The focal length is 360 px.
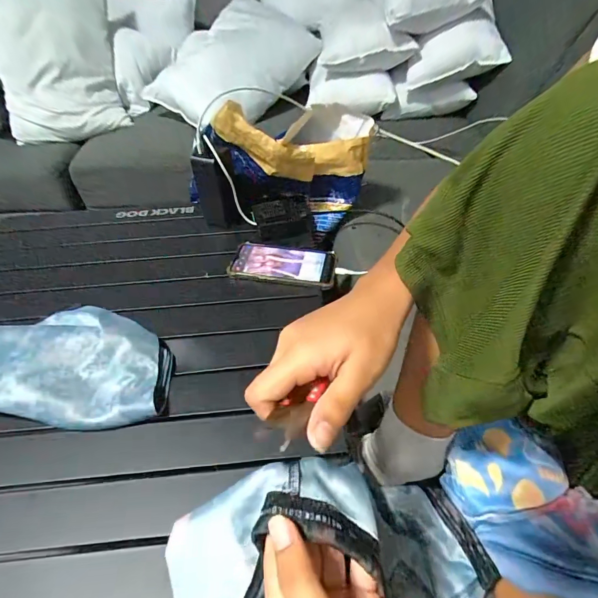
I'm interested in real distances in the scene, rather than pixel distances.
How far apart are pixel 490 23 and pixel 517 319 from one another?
3.408 ft

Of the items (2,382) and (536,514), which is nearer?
(536,514)

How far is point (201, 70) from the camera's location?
101.3cm

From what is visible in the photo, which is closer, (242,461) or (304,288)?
(242,461)

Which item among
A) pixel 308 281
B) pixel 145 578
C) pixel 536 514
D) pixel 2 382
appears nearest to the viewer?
pixel 145 578

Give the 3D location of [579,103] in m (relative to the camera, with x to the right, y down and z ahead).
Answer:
(0.152, -0.106, 0.194)

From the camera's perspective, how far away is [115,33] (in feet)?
3.466

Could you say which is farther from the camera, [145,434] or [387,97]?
[387,97]

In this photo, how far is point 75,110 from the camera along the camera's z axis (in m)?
1.027

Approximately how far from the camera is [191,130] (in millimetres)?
1089

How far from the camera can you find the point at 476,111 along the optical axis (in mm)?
1058

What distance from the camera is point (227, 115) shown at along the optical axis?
577 mm

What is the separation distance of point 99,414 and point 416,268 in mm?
361

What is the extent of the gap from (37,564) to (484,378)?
40.4 centimetres

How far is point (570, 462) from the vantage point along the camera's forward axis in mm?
409

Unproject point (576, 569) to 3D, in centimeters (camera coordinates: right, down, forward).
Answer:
(22.0, 21.4, 28.5)

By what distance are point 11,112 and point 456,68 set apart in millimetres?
1222

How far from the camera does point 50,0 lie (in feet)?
3.086

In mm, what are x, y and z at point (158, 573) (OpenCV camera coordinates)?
(-120, 235, 308)

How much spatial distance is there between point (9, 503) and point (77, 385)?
0.120 metres

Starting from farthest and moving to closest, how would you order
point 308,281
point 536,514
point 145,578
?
point 308,281 → point 536,514 → point 145,578

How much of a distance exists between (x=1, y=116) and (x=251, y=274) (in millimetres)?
980

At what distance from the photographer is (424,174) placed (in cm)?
89.3
